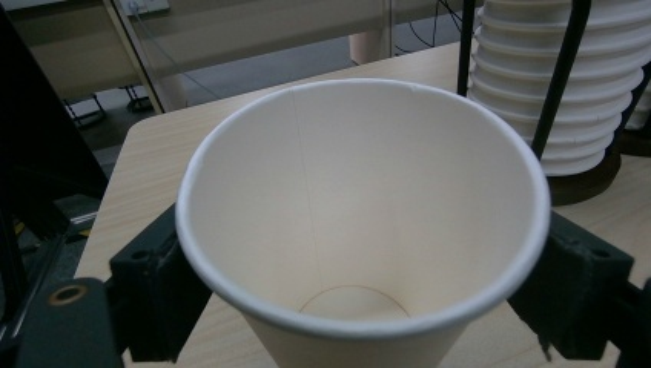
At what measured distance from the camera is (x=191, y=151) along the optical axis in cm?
29.2

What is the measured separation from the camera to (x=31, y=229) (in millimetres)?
1046

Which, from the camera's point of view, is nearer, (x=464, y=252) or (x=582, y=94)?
(x=464, y=252)

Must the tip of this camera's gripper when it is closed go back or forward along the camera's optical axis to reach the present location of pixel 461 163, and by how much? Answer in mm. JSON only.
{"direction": "back", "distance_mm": 25}

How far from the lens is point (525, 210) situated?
0.065 meters

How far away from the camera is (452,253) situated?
9.5cm

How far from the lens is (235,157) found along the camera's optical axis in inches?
3.46

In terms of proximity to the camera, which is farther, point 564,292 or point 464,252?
point 464,252

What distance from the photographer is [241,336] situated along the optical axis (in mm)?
155

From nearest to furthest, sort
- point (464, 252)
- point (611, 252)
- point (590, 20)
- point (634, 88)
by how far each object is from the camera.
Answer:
point (611, 252) < point (464, 252) < point (590, 20) < point (634, 88)

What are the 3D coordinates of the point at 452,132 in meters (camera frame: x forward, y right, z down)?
(0.088, 0.034, -0.014)

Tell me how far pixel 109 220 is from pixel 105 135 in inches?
71.85

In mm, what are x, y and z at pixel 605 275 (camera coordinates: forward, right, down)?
(61, 52, 17)

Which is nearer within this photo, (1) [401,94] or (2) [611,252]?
(2) [611,252]

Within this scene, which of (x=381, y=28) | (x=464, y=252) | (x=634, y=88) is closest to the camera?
(x=464, y=252)

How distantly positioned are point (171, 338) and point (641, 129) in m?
0.296

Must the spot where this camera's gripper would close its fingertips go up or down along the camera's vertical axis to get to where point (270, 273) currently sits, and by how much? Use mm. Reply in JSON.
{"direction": "down", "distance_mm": 23}

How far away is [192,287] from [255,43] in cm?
166.6

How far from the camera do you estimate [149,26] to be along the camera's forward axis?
55.05 inches

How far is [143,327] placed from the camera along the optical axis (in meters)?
0.068

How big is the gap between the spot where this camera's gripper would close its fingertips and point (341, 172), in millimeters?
12

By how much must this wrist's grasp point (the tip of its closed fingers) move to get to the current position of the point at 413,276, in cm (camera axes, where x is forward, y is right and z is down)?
(1.1, 2.3, 2.7)

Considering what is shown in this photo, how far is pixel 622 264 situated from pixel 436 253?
0.047 metres

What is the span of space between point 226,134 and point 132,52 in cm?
163.9

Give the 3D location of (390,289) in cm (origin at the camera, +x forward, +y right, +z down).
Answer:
(14.8, 2.9, 4.6)

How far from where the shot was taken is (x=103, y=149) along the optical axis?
5.290 feet

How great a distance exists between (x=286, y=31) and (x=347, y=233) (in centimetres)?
163.7
